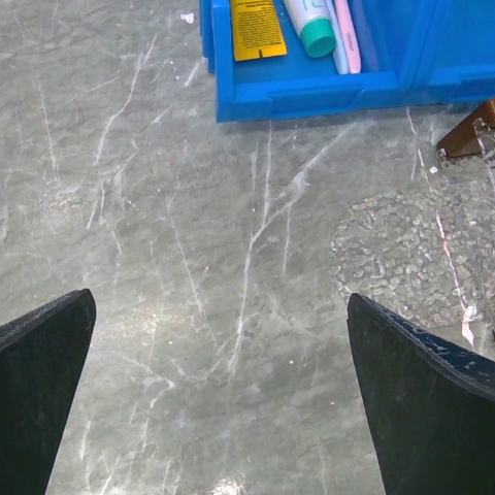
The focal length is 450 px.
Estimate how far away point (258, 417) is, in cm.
33.9
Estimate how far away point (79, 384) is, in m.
0.34
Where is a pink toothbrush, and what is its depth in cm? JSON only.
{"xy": [352, 61], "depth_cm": 38.8}
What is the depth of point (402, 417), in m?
0.10
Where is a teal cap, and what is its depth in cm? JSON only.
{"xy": [319, 36], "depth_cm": 37.3}
